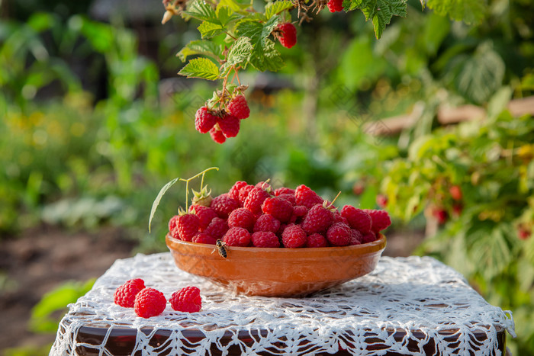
The ripe red raspberry at pixel x=149, y=303 has a width of 2 cm.
The z-distance from the camera to the clay bowl at pixel x=277, y=267 is 57 cm.
The clay bowl at pixel x=277, y=267 and the bowl of raspberries at pixel x=275, y=241 sit about 2 cm from each other.
End to end, the clay bowl at pixel x=277, y=267 spans about 15 cm.
